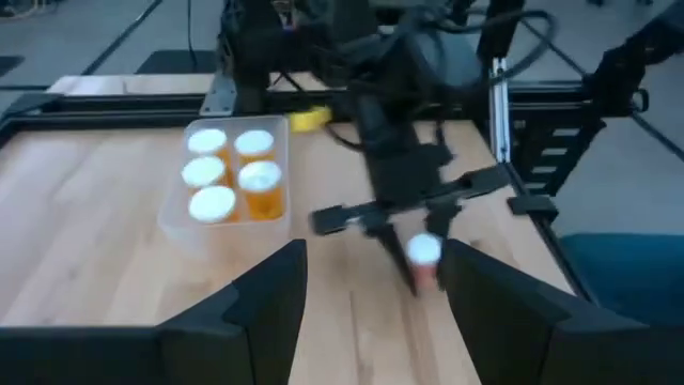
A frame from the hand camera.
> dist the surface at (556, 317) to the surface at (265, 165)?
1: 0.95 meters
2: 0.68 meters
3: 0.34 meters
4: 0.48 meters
3
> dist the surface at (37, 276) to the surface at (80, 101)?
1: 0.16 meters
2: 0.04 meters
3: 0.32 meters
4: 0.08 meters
3
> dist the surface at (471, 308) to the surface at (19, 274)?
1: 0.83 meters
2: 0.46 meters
2
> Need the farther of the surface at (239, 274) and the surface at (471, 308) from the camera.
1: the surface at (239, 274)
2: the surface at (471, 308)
1
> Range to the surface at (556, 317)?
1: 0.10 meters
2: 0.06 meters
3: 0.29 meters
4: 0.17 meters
2
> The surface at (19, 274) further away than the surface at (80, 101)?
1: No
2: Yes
1
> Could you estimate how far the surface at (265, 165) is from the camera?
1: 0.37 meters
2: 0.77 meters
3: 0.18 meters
1
